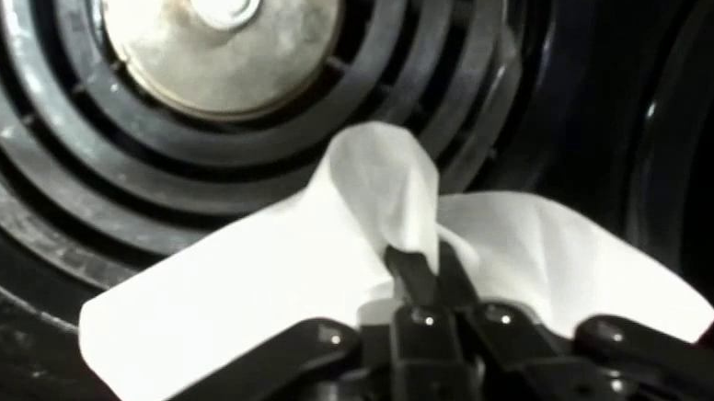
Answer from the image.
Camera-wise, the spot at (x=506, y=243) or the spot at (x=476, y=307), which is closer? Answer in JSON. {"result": "spot at (x=476, y=307)"}
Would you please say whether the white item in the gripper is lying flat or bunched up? It is bunched up where the gripper is pinching it.
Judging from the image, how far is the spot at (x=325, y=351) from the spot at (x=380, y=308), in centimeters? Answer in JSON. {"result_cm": 4.2}
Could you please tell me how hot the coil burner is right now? I'm afraid the burner's temperature can't be told from this photo.
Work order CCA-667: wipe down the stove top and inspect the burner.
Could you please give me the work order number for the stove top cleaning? The work order number is CCA-667.
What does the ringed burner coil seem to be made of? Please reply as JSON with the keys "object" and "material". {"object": "burner coil", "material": "metal"}
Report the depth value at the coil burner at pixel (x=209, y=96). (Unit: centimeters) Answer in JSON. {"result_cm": 15.8}
